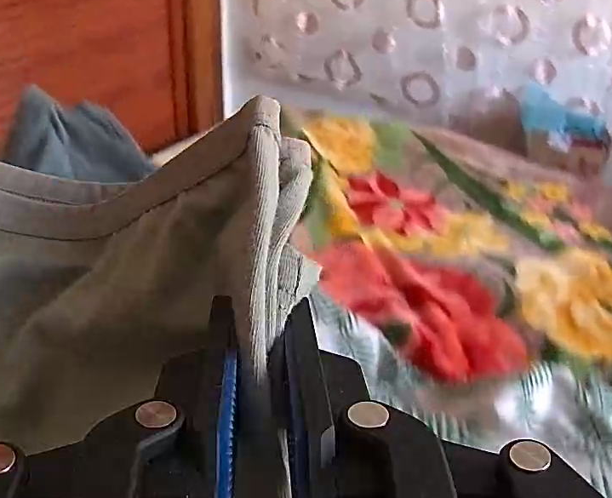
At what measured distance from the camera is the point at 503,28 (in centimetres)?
163.5

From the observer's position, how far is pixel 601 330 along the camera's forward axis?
78.6 cm

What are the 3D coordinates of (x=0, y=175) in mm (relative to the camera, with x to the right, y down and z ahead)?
(-106, -23, 161)

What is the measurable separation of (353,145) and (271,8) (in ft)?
3.430

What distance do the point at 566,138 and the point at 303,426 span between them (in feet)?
5.768

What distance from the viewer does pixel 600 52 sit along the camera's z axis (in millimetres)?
1523

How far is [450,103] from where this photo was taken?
1.852 m

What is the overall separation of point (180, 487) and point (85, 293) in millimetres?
95

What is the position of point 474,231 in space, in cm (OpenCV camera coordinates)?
(33.7, -3.0, 102.2)

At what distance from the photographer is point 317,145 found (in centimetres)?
119.5

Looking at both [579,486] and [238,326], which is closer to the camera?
[579,486]

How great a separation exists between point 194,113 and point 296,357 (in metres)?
1.292

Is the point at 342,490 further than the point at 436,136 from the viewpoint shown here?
No

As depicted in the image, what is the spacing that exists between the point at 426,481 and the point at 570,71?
6.214 feet

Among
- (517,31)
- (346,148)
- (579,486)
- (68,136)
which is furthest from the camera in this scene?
(517,31)

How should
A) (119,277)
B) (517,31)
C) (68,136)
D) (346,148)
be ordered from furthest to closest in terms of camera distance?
(517,31) → (346,148) → (68,136) → (119,277)

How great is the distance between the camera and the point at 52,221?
16.1 centimetres

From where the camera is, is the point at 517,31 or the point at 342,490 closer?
the point at 342,490

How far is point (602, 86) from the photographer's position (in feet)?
5.149

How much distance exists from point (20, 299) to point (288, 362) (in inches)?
4.13

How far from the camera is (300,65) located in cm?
202.7

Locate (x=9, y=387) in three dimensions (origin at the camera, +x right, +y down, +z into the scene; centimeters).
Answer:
(-9.4, 4.8, 14.9)

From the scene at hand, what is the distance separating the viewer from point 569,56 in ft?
5.186
